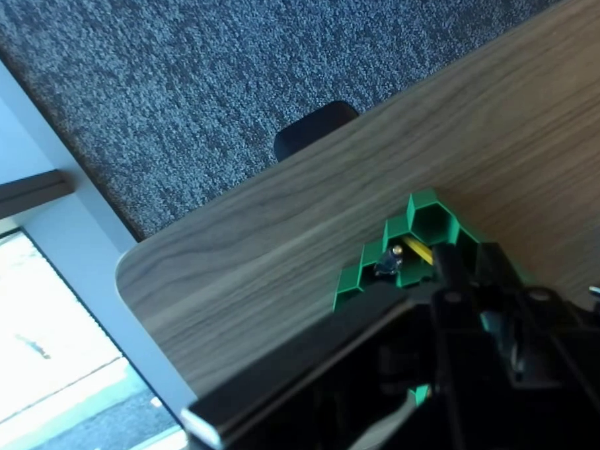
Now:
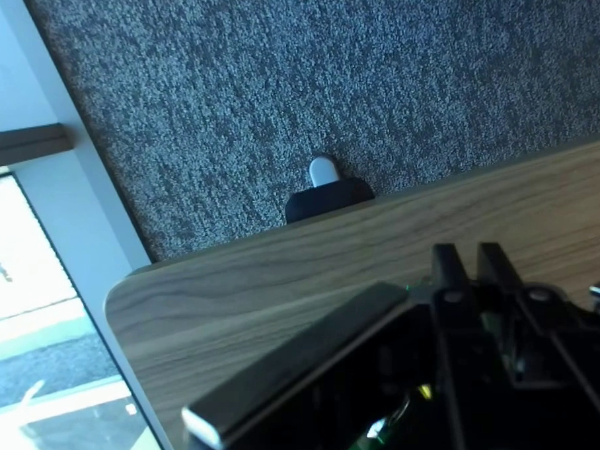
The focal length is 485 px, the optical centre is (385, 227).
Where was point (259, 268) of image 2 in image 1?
[258, 208]
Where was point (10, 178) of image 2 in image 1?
[21, 235]
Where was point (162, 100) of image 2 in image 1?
[150, 126]
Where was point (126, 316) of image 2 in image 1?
[138, 288]
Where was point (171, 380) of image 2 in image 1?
[196, 346]
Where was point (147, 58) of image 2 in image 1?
[127, 88]
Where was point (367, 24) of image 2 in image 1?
[332, 6]
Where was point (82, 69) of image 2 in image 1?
[67, 112]
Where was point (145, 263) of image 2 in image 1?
hidden
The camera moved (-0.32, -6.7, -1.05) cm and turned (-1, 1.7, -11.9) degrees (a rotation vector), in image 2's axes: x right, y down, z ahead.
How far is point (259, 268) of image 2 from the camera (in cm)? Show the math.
Same point in image 1: (258, 208)
Lens distortion: small
With the camera's turn undone = (258, 208) rotated by (1, -1.7, 11.9) degrees = (250, 172)
Parallax in y = 172 − 268 = -96 px
Pixels from centre = 172 − 227 = -55 px
Depth = (focal length × move down − pixels from centre × move ahead) / parallax = (485 × (-6.7) − (-55) × (-1.05)) / (-96) = (-3249.5 − 57.75) / (-96) = -3307.25 / (-96) = 34.5 cm
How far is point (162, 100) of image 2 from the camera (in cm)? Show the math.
Same point in image 1: (150, 126)
Lens distortion: small
With the camera's turn undone = (150, 126) rotated by (1, -1.7, 11.9) degrees = (158, 67)
Parallax in y = 67 − 100 = -33 px
Pixels from centre = 67 − 227 = -160 px
Depth = (focal length × move down − pixels from centre × move ahead) / parallax = (485 × (-6.7) − (-160) × (-1.05)) / (-33) = (-3249.5 − 168) / (-33) = -3417.5 / (-33) = 103.6 cm
